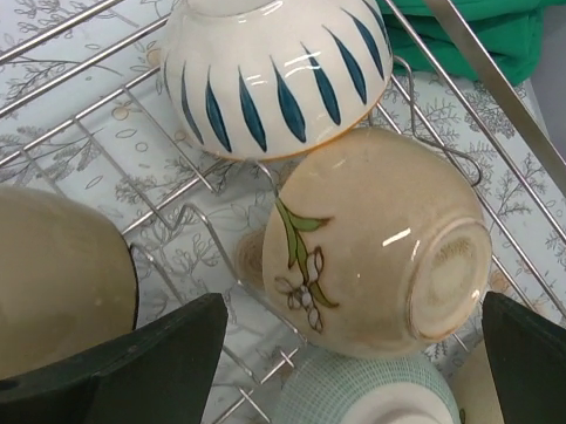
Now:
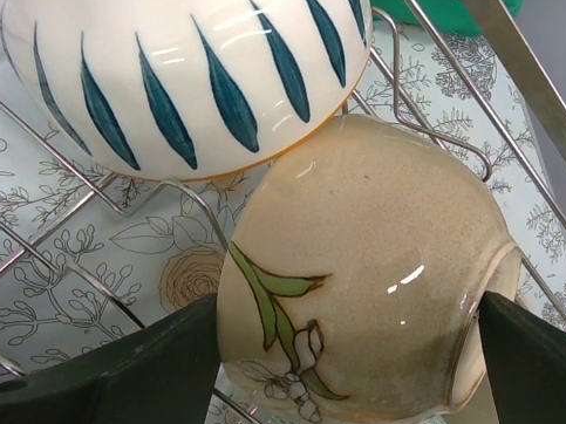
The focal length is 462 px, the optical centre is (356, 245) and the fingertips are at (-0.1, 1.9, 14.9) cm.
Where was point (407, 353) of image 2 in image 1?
[377, 276]
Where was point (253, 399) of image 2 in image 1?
[282, 313]
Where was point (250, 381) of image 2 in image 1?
[279, 294]
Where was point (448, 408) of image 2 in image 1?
[413, 333]
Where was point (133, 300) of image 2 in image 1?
[215, 263]
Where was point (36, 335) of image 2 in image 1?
[149, 278]
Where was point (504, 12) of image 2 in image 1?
[487, 61]
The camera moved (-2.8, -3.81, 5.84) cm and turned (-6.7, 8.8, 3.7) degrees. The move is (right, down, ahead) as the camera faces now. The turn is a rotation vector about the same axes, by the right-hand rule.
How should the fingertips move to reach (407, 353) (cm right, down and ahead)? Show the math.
In image 1: (377, 276)
Lens distortion: small
Corrected for the turn = (377, 276) rotated by (6.7, -8.8, -3.7) degrees = (306, 223)
Shift in y = 223 - 353 = -130 px
Pixels from centre = 223 - 245 = -22 px
Depth = (focal length × move down - pixels from centre × move ahead) / shift = (462 × (-3.81) - (-22) × 5.84) / (-130) = (-1760.22 - (-128.48)) / (-130) = -1631.74 / (-130) = 12.6 cm
Right of the camera = (x - centre x) × depth / focal length = (407 - 356) × 12.6 / 462 = 1.4 cm
Down from the camera = (y - centre y) × depth / focal length = (353 - 245) × 12.6 / 462 = 2.9 cm
From the fingertips = (right, down, depth) - fingertips = (1.4, 2.9, 12.6) - (-0.1, 1.9, 14.9) = (1.5, 1.0, -2.3) cm
Between the fingers? maybe
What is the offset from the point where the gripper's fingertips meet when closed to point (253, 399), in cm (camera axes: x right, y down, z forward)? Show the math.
In image 1: (282, 313)
Lens distortion: small
Corrected for the turn = (282, 313) rotated by (6.7, -8.8, -3.7) degrees = (211, 267)
Shift in y = 267 - 399 = -132 px
Pixels from centre = 267 - 245 = 22 px
Depth = (focal length × move down - pixels from centre × move ahead) / shift = (462 × (-3.81) - 22 × 5.84) / (-132) = (-1760.22 - 128.48) / (-132) = -1888.7 / (-132) = 14.3 cm
Right of the camera = (x - centre x) × depth / focal length = (253 - 356) × 14.3 / 462 = -3.2 cm
Down from the camera = (y - centre y) × depth / focal length = (399 - 245) × 14.3 / 462 = 4.8 cm
From the fingertips = (right, down, depth) - fingertips = (-3.2, 4.8, 14.3) - (-0.1, 1.9, 14.9) = (-3.1, 2.9, -0.6) cm
Between the fingers? maybe
